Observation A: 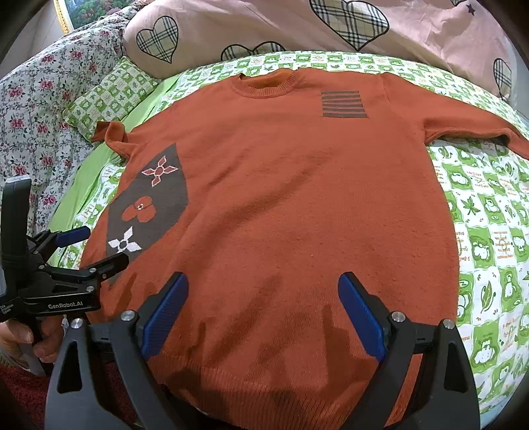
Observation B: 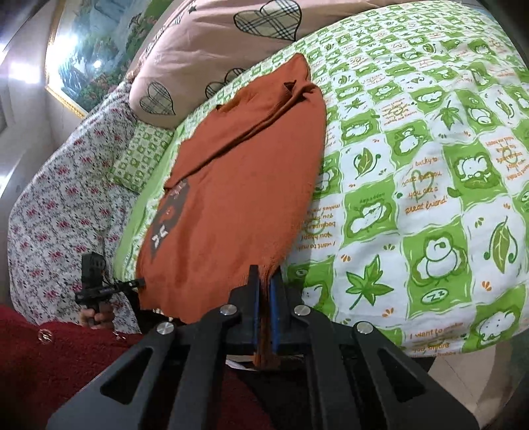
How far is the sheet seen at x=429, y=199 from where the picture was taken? 9.6 centimeters
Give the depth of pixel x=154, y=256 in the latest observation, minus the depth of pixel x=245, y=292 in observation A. 21.5 centimeters
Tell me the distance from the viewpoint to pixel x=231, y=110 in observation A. 32.0 centimeters
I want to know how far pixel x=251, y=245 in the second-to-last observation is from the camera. 18.5 centimeters
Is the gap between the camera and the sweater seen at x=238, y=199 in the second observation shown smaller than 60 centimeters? Yes
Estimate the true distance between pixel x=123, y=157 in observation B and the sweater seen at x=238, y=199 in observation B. 82.8 centimeters
